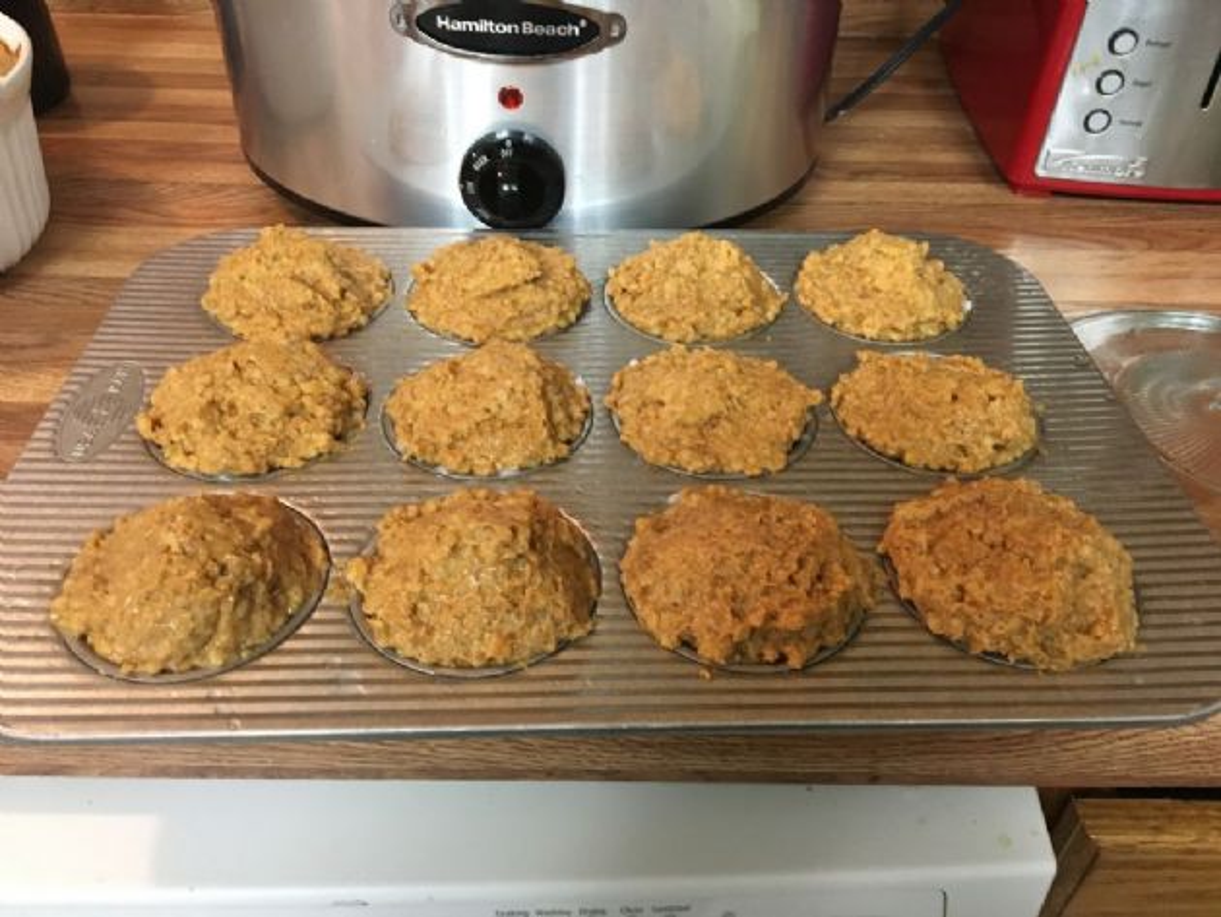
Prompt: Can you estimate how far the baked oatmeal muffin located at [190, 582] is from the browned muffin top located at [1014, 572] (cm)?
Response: 24

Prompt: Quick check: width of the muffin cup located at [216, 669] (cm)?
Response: 7

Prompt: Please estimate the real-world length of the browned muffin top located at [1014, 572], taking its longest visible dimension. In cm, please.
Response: 8

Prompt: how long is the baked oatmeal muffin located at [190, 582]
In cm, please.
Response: 8

